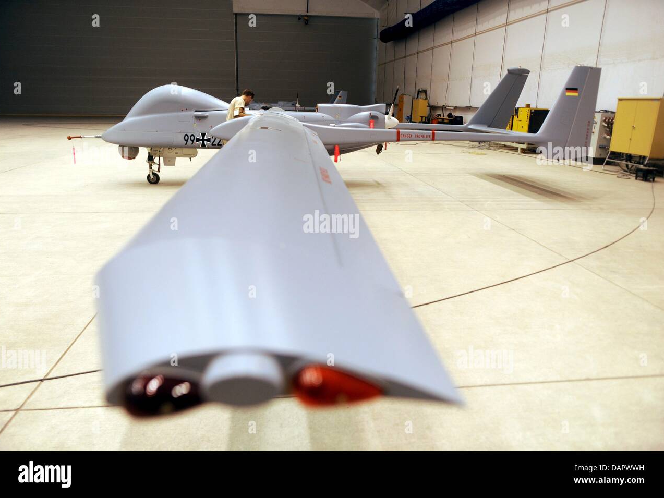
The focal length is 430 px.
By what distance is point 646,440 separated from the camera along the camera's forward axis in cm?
234

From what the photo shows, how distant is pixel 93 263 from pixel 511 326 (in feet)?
13.9

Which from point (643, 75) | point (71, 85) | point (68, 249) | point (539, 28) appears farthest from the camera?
point (71, 85)

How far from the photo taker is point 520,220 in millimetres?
6740

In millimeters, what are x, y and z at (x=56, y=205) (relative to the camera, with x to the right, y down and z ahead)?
(-4467, -709, 7019)

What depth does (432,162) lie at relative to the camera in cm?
1314

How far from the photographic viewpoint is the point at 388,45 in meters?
33.9

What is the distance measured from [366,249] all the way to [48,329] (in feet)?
10.5

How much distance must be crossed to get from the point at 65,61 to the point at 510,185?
112 ft

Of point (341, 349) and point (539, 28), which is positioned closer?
point (341, 349)

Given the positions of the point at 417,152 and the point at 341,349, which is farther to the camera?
the point at 417,152

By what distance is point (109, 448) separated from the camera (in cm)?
219

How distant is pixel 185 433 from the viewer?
2313mm

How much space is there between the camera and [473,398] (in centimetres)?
266

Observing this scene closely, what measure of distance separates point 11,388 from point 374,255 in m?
2.70

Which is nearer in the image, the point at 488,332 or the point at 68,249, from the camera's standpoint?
the point at 488,332

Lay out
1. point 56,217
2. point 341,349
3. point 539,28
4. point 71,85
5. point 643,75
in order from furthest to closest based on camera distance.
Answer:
point 71,85 → point 539,28 → point 643,75 → point 56,217 → point 341,349

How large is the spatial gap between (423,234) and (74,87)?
35136mm

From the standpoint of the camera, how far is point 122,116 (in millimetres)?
33002

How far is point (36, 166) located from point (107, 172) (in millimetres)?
2026

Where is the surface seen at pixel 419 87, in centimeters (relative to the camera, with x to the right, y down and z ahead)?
(561, -1036, 2784)

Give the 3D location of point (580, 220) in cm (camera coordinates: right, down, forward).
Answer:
(386, -44, 674)

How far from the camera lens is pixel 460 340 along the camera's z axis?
3312mm
